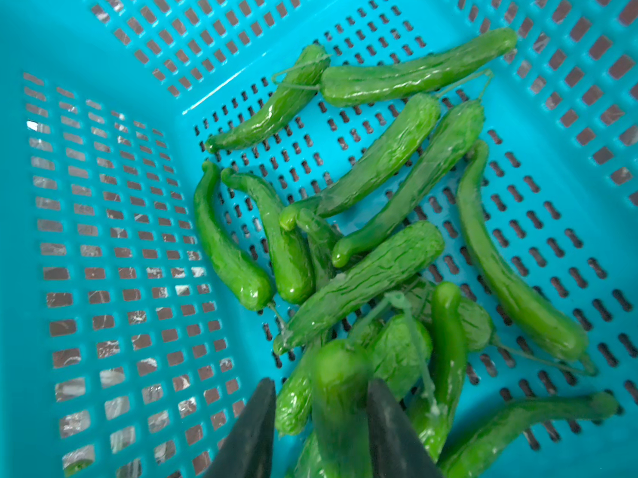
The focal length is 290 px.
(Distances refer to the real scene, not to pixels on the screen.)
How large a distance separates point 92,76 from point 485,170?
10.25 inches

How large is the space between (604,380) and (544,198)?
0.288ft

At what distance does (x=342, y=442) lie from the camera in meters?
0.090

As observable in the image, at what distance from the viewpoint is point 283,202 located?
210mm

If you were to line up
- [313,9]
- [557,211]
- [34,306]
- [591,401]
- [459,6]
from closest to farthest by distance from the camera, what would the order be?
[34,306] → [591,401] → [557,211] → [459,6] → [313,9]

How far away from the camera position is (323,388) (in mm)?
92

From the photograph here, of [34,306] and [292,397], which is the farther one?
[292,397]

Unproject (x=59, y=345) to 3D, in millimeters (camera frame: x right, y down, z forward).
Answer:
(-103, 39, 116)

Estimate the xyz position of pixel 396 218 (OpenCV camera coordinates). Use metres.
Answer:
(0.044, -0.011, 0.166)

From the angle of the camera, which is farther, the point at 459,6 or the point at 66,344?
the point at 459,6

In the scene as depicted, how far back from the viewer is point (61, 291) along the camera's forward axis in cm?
12.6

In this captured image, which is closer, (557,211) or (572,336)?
(572,336)

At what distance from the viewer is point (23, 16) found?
16.1cm

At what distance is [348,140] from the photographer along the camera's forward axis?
20.4 cm

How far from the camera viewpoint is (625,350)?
141 mm

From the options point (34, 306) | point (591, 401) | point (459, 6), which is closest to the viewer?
point (34, 306)

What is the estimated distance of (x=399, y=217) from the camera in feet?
0.546

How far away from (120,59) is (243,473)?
0.253 m

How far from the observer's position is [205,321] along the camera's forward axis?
0.181 meters

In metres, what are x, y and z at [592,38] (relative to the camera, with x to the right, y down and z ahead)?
(0.117, -0.080, 0.121)

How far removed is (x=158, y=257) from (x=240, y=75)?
16.0 cm

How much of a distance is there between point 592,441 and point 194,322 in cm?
21.0

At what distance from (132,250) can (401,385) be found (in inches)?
6.15
